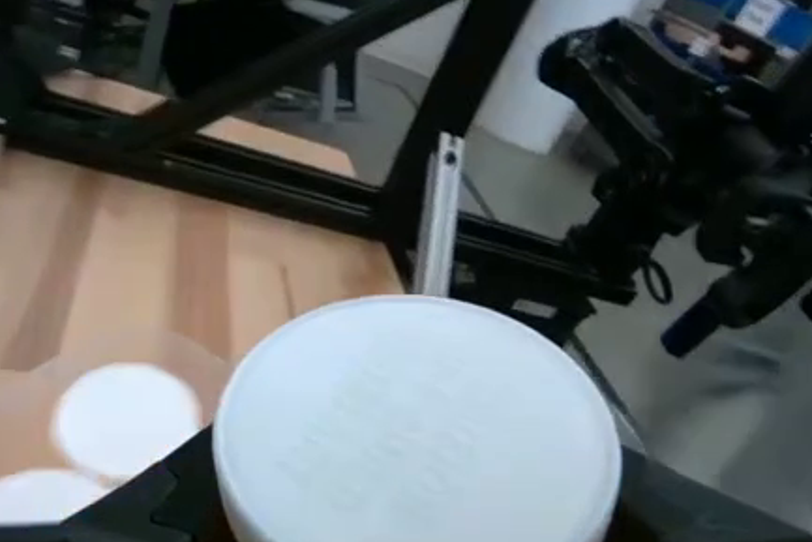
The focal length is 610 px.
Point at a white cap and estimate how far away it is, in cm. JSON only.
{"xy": [419, 452], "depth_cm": 6.7}
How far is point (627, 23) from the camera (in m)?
0.633
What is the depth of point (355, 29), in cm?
42.5
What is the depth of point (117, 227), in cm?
40.6
